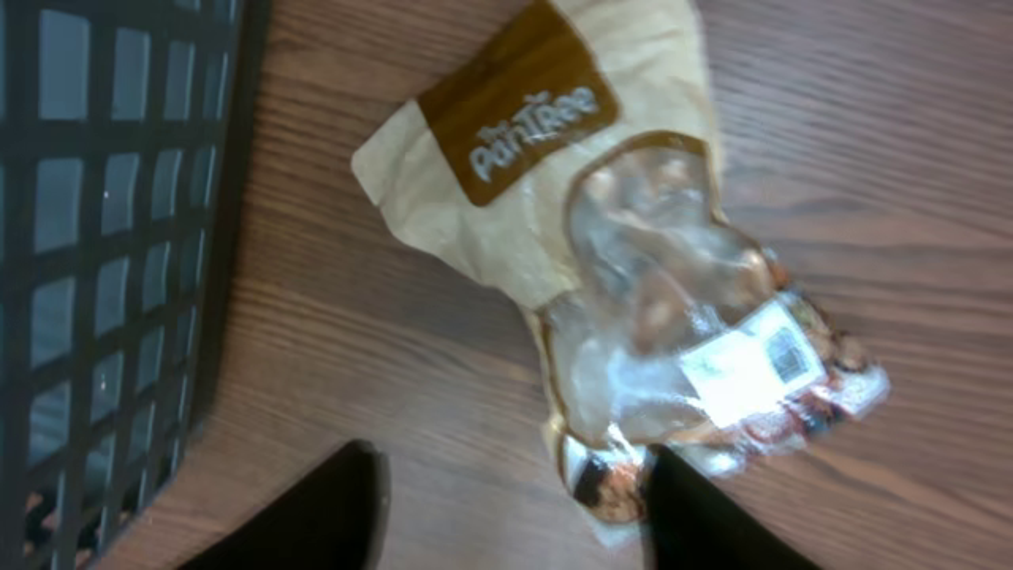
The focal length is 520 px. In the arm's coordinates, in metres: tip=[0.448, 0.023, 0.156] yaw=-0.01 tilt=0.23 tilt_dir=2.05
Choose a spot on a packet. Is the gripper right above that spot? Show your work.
Packet: at (535, 173)
Where the gripper would land: (537, 299)
Gap right in the image ~ -0.001 m
Gap up in the image ~ 0.048 m
Image right, in the arm's axes = (cos(yaw), sin(yaw)) = (cos(-0.01), sin(-0.01)) = (1.000, -0.010)
Image up, in the arm's axes = (-sin(yaw), cos(yaw)) = (0.010, 1.000)
Move = gap right * image right + gap up * image up = -0.001 * (1.000, -0.010) + 0.048 * (0.010, 1.000) = (-0.001, 0.048) m
Goal = tip + move = (0.448, 0.023) + (-0.001, 0.048) = (0.447, 0.071) m
Distance to move = sqrt((-0.001)**2 + 0.048**2) = 0.048 m
Lined up (within 0.02 m)? 0.048 >= 0.02, so no
